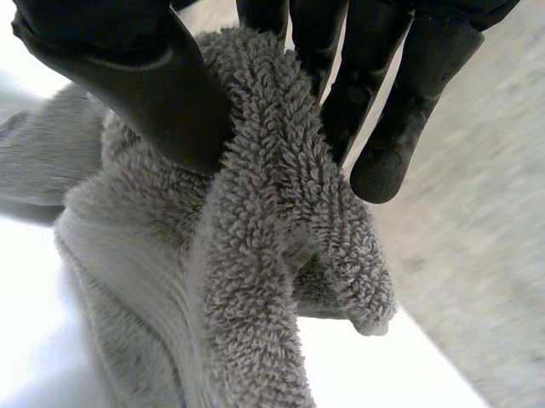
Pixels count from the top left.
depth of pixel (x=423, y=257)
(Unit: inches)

21.7 inches

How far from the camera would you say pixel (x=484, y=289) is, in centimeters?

50.8 centimeters

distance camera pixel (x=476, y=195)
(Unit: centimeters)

51.0 centimeters

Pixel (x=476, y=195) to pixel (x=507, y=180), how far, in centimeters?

4.5 centimeters

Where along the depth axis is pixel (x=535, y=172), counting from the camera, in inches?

18.6 inches

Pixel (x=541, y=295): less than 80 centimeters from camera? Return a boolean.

true

